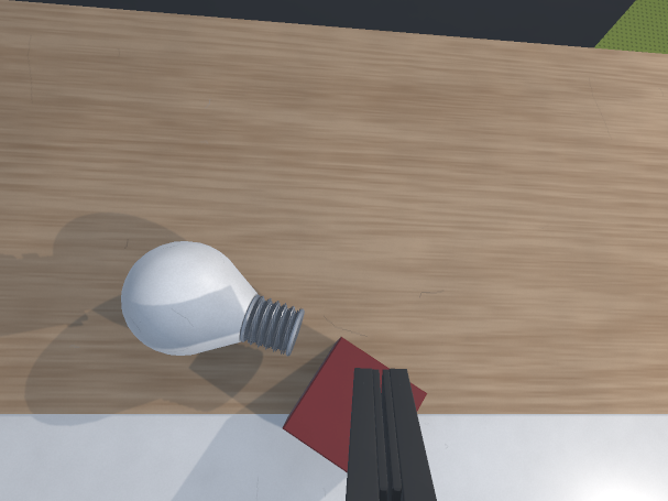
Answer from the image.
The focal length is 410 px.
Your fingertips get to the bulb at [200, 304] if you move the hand 3.1 in to the left, 0.1 in up and 2.0 in forward.
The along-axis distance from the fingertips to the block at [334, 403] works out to 1.2 in.
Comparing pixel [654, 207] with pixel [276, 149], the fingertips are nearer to pixel [276, 149].
